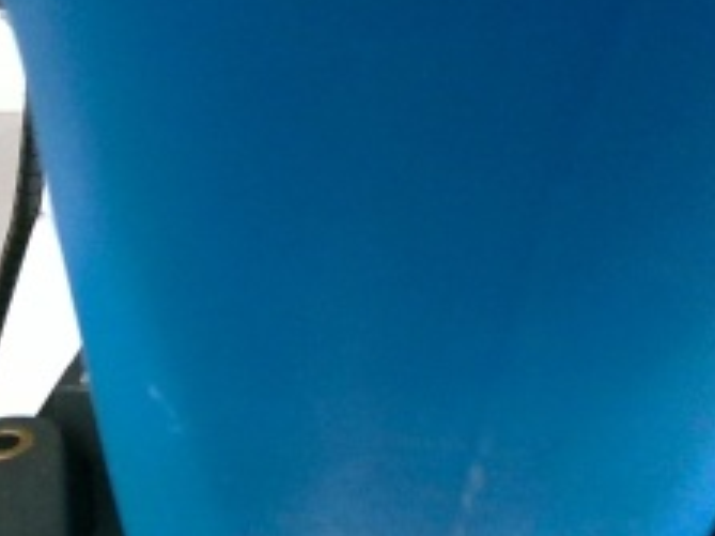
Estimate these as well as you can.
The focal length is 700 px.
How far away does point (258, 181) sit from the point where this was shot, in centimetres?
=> The camera is 4.1 centimetres from point (258, 181).
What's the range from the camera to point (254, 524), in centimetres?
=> Around 6.0 centimetres.
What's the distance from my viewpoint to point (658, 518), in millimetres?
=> Around 65 millimetres.
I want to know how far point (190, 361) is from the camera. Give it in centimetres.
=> That's 5.0 centimetres.
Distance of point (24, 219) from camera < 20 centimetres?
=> no
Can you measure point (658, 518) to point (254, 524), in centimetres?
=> Around 3.6 centimetres.
